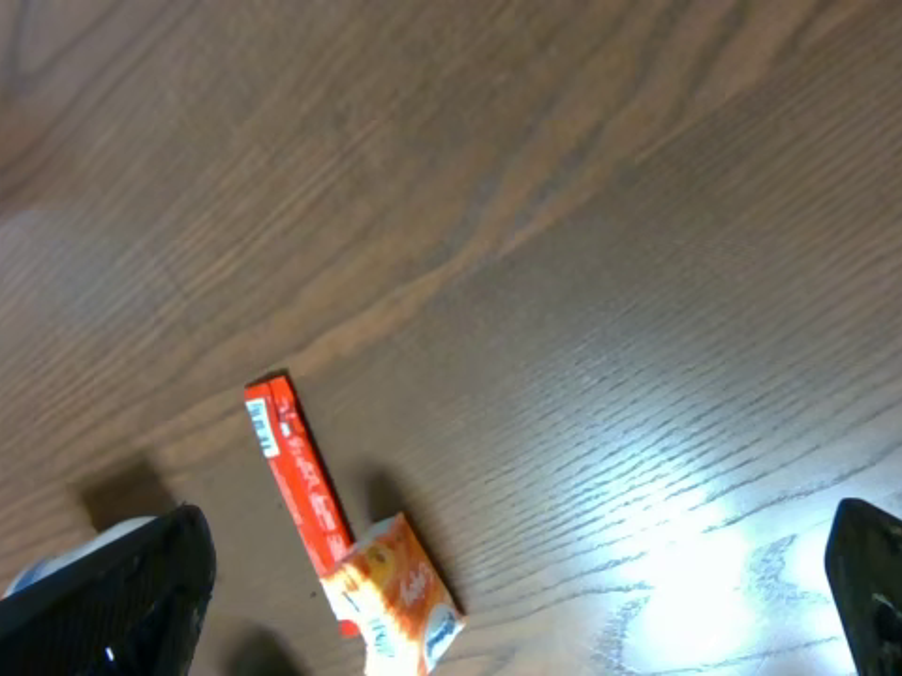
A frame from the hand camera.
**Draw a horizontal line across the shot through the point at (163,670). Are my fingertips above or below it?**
above

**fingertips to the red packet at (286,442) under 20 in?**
yep

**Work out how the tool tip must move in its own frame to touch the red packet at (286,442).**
4.9 in left, then 4.8 in down, then 8.3 in forward

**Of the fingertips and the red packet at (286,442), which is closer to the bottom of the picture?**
the fingertips

